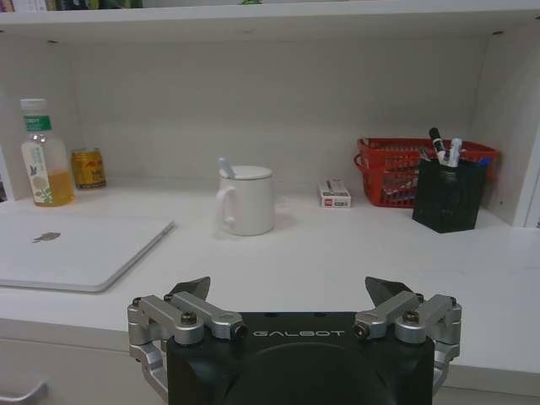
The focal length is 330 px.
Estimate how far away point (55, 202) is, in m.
0.64
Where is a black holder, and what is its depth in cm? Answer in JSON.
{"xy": [447, 193], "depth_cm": 51.6}
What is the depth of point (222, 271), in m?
0.42
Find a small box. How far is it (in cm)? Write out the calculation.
Pixel: (335, 195)
Endpoints: (319, 193), (349, 193)
Size in pixels = 349 - 319 = 30 px
Actual size ≈ 6.0 cm
Distance = focal length × actual size / size in pixels = 330 × 6.0 / 30 = 66.0 cm
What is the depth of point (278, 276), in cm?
40.6
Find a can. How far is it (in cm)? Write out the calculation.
Pixel: (87, 167)
Endpoints: (84, 148), (91, 187)
Size in pixels = √((91 - 84)² + (187 - 148)²) = 40 px
Actual size ≈ 8.8 cm
Distance = focal length × actual size / size in pixels = 330 × 8.8 / 40 = 72.6 cm
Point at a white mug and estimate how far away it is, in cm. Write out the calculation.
Pixel: (246, 199)
Endpoints: (245, 165), (245, 235)
Size in pixels = 235 - 165 = 70 px
Actual size ≈ 11.1 cm
Distance = focal length × actual size / size in pixels = 330 × 11.1 / 70 = 52.3 cm
